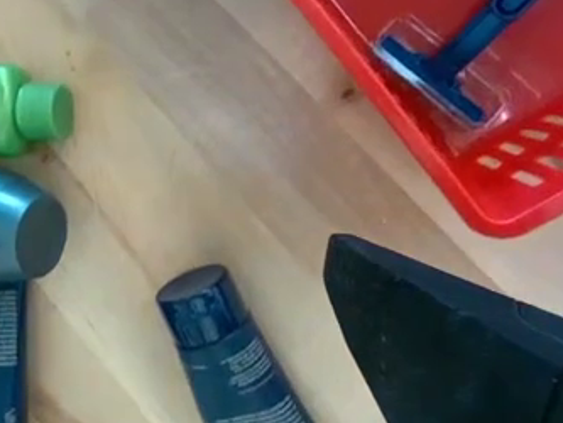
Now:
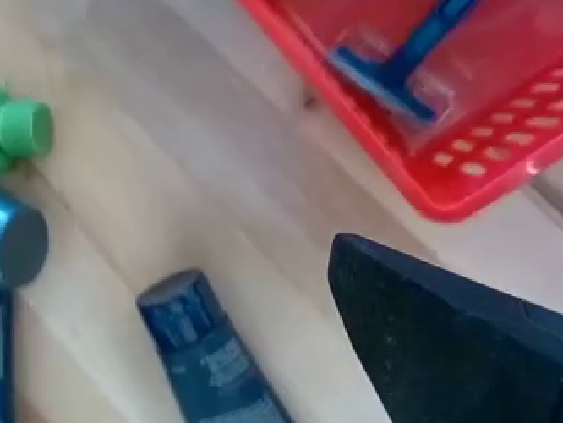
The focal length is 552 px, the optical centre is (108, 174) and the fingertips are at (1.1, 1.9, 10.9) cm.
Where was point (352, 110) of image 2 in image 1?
[395, 105]
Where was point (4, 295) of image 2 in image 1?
[19, 283]
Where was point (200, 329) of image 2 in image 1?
[222, 328]
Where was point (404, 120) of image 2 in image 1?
[451, 119]
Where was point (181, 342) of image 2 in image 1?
[202, 341]
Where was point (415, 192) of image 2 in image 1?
[461, 198]
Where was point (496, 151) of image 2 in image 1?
[553, 159]
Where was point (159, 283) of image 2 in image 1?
[181, 277]
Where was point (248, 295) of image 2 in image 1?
[273, 293]
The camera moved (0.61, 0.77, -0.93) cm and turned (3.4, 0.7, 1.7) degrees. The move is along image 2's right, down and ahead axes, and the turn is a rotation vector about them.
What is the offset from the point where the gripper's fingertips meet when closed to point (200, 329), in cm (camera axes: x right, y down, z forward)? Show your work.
Same point in image 1: (222, 328)
Lens distortion: small
With the camera's turn undone = (222, 328) rotated by (-3.4, -0.7, -1.7) degrees = (222, 360)
Disparity in y = 360 - 329 = 31 px
Pixels from centre = 360 - 174 = 186 px
Depth = (focal length × move down - pixels from centre × move ahead) / disparity = (552 × 0.77 - 186 × (-0.93)) / 31 = (425.04 - (-172.98)) / 31 = 598.02 / 31 = 19.3 cm
Right of the camera = (x - centre x) × depth / focal length = (200 - 108) × 19.3 / 552 = 3.2 cm
Down from the camera = (y - centre y) × depth / focal length = (329 - 174) × 19.3 / 552 = 5.4 cm
Offset = (right, down, depth) - fingertips = (3.2, 5.4, 19.3) - (1.1, 1.9, 10.9) = (2.1, 3.5, 8.4) cm
If I closed now, would that point be between the fingertips? no
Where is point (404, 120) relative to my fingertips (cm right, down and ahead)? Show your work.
Same point in image 1: (451, 119)
Lens distortion: small
With the camera's turn undone = (451, 119) rotated by (-3.4, -0.7, -1.7) degrees = (439, 142)
Disparity in x = 439 - 404 = 35 px
Pixels from centre = 439 - 108 = 331 px
Depth = (focal length × move right - pixels from centre × move ahead) / disparity = (552 × 0.61 - 331 × (-0.93)) / 35 = (336.72 - (-307.83)) / 35 = 644.55 / 35 = 18.4 cm
Right of the camera = (x - centre x) × depth / focal length = (404 - 108) × 18.4 / 552 = 9.9 cm
Down from the camera = (y - centre y) × depth / focal length = (120 - 174) × 18.4 / 552 = -1.8 cm
Offset = (right, down, depth) - fingertips = (9.9, -1.8, 18.4) - (1.1, 1.9, 10.9) = (8.8, -3.7, 7.5) cm
If I closed now, would that point be between the fingertips? no
